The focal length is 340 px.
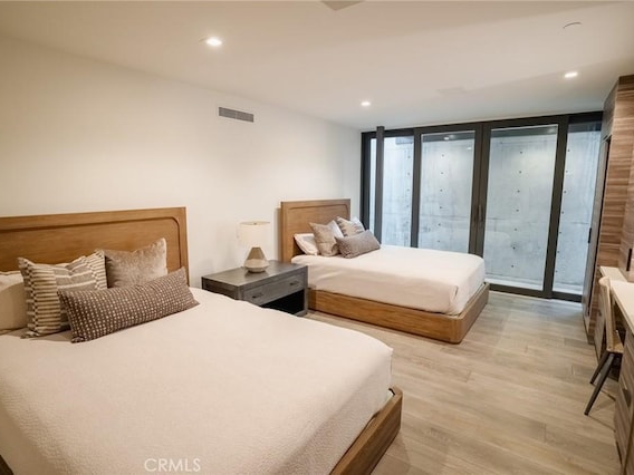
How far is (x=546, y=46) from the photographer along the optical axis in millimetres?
2328

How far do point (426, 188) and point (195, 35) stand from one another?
4.19m

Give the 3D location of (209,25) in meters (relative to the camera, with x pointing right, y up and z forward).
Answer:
(-0.62, 1.23, 1.96)

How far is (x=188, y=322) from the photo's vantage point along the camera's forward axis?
82.7 inches

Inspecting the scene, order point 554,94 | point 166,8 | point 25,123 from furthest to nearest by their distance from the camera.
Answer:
1. point 554,94
2. point 25,123
3. point 166,8

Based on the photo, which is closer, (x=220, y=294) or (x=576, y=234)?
(x=220, y=294)

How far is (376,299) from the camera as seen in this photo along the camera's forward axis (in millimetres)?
3672

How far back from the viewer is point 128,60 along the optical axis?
2.46 meters

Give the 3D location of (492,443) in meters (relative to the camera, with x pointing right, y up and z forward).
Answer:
(1.02, -1.20, 2.03)

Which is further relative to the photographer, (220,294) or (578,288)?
(578,288)

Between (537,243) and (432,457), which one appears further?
(537,243)

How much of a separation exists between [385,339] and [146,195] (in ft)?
8.35

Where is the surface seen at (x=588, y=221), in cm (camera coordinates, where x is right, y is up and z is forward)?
(344, 20, 447)

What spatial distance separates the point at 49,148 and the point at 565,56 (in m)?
3.64

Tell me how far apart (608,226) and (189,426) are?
379cm

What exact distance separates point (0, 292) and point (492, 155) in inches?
212

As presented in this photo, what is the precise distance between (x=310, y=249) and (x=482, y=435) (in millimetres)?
2645

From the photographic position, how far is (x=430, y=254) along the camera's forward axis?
4442 mm

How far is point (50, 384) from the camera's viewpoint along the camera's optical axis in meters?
1.41

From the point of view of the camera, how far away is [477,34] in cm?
214

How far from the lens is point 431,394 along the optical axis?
2500mm

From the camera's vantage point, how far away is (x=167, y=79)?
9.43 ft

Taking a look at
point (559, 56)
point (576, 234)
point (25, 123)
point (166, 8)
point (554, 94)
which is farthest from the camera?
point (576, 234)
